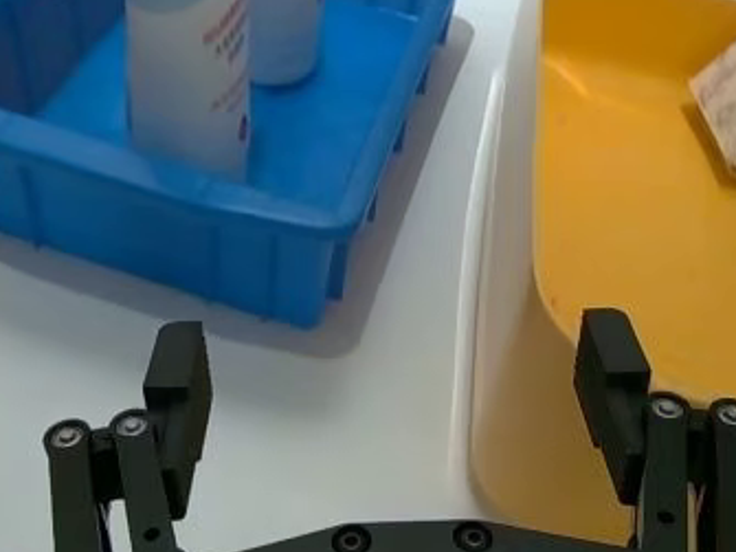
Between the surface at [664, 174] and the surface at [172, 89], the one that lies farther from the camera is the surface at [664, 174].
The direct distance between the surface at [664, 174] and the surface at [293, 297] works out to 20.6 cm.
A straight line from the surface at [174, 133] to the surface at [297, 489] would be 13.3 cm long.
The distance between the lens and the surface at [218, 465] is 30.0 cm.
The surface at [308, 93] lies at roughly 42.7 cm from the camera.
The photo places the surface at [297, 489] at a depth of 29.8 cm.
The surface at [172, 89] and the surface at [218, 465] are 13.0 cm apart.
